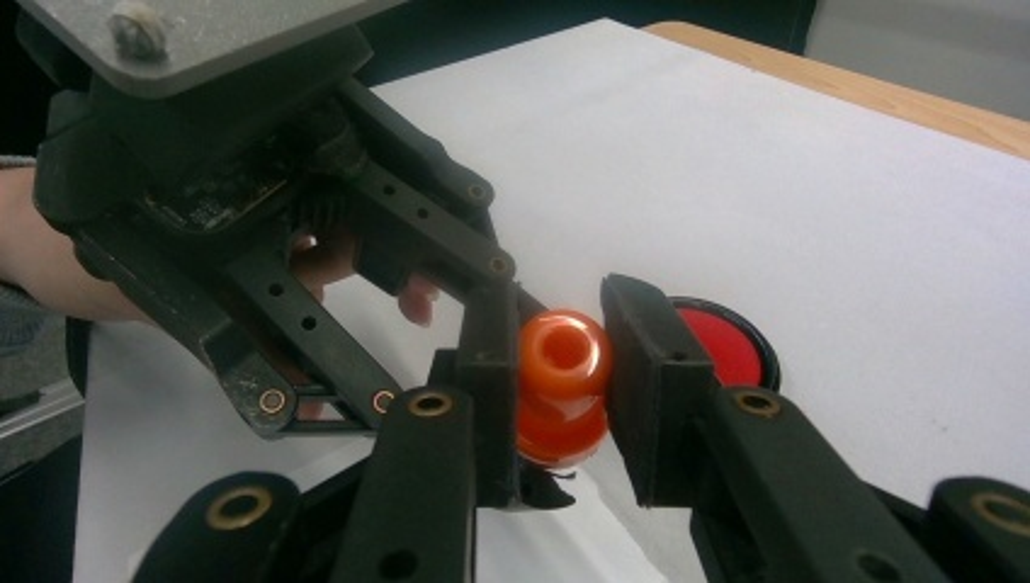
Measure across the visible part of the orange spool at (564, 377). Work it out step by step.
Actual size ≈ 2.8 cm
Edges: (562, 465), (567, 312)
Size in pixels = √((567 - 562)² + (465 - 312)²) = 153 px
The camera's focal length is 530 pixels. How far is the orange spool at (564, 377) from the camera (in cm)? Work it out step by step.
Distance from the camera = focal length × actual size / size in pixels = 530 × 2.8 / 153 = 9.7 cm
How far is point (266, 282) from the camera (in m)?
0.111
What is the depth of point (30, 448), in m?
1.024
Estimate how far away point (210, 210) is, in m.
0.107
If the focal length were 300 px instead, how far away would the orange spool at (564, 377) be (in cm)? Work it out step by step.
Distance from the camera = focal length × actual size / size in pixels = 300 × 2.8 / 153 = 5.5 cm
